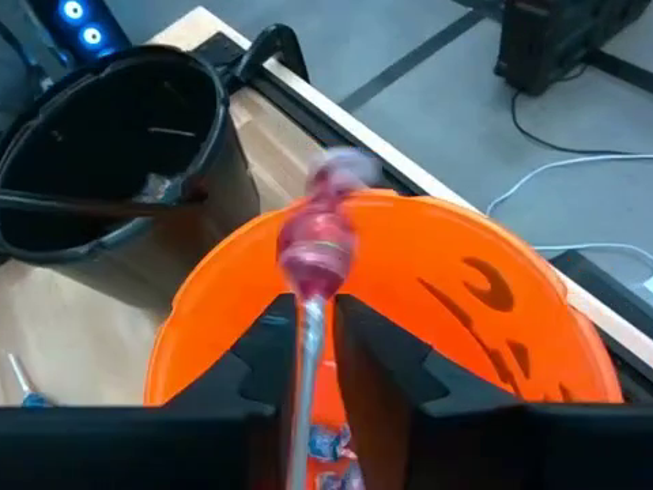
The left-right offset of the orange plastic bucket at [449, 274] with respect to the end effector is 8 centimeters to the right.
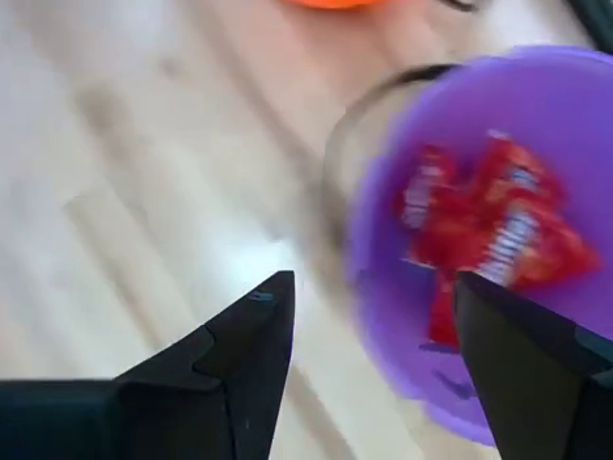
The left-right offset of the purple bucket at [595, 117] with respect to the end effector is 12 centimeters to the right.
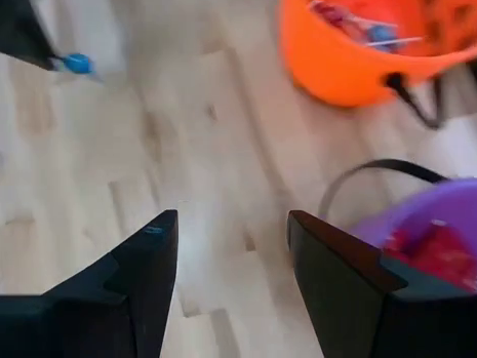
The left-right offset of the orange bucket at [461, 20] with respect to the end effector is 21 centimeters to the right.
